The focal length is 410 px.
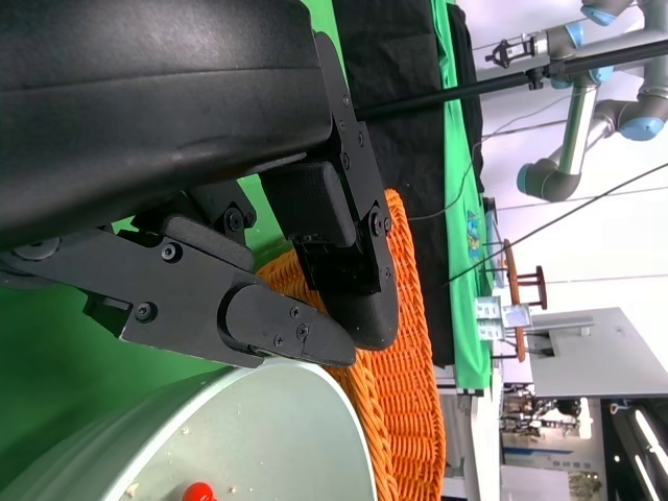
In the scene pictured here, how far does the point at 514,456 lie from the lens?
4890 millimetres

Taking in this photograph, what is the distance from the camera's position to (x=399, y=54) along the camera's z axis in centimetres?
82.6

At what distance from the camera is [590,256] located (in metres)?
1.81

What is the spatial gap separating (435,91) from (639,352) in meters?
1.04

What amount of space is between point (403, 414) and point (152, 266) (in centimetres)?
40.3

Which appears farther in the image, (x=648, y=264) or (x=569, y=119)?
(x=648, y=264)

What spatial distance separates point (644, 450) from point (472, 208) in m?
5.37

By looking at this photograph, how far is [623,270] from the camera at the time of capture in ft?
5.80

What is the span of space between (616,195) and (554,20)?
0.80m

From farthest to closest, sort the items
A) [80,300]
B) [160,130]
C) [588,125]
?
1. [588,125]
2. [80,300]
3. [160,130]

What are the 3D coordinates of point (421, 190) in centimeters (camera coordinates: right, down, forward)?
(17.6, -13.4, 89.4)

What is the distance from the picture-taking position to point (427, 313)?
0.97 metres

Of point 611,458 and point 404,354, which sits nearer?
point 404,354

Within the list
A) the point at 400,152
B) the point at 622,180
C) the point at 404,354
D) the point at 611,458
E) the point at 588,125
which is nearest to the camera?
the point at 404,354

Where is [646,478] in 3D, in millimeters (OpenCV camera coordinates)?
(3531, 2617, 4659)

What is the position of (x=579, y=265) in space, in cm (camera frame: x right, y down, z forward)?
(108.3, 6.2, 183.4)

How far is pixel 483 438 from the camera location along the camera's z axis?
45.19 inches

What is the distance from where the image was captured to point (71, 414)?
0.560 ft

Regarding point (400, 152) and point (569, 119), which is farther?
point (569, 119)

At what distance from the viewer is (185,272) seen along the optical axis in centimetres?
8.6

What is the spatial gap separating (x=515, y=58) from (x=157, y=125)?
4.810 feet

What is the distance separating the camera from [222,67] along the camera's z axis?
7.0 centimetres

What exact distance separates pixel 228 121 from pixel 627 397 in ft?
4.49
